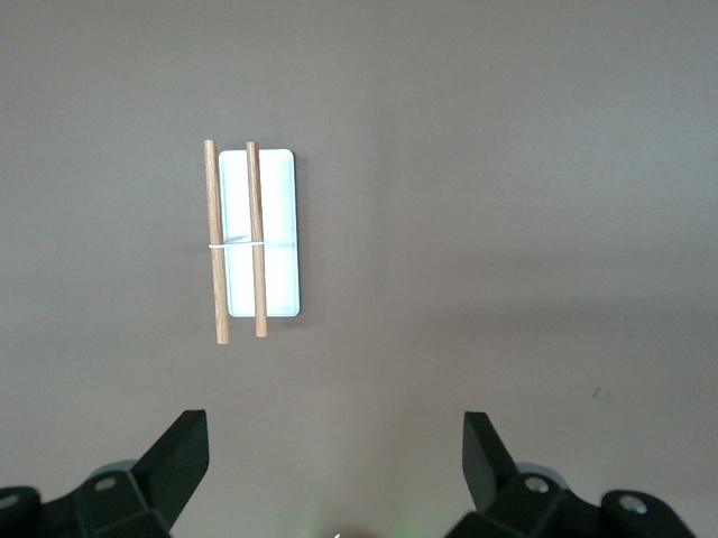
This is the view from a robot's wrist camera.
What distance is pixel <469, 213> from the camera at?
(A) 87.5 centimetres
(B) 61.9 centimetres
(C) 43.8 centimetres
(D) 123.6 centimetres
B
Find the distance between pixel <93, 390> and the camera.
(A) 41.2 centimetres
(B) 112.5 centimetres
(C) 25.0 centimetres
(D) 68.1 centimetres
D
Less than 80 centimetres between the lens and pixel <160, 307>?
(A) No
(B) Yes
B
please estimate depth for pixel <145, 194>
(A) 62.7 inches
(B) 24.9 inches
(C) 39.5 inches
B
